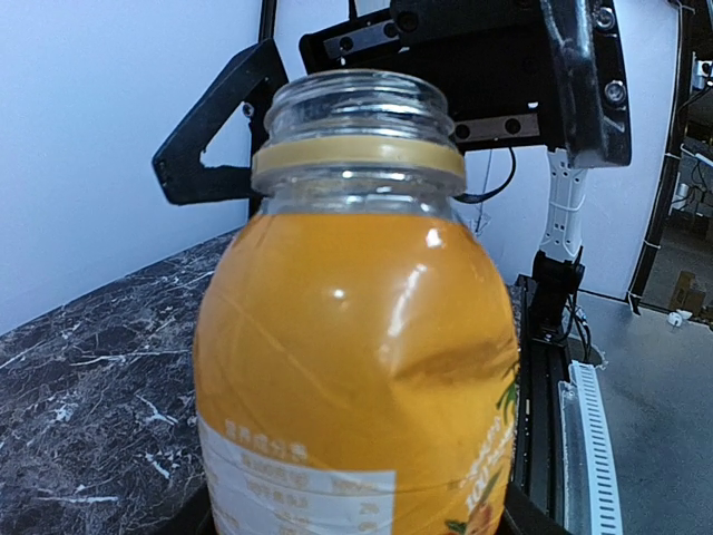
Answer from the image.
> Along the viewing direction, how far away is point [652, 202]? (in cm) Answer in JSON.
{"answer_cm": 65.4}
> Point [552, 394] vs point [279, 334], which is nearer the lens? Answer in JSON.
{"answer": "point [279, 334]"}
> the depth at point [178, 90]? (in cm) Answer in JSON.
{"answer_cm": 70.0}
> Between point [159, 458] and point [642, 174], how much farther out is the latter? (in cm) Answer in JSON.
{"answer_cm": 33.8}
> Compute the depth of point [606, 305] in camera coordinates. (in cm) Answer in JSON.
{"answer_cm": 71.3}
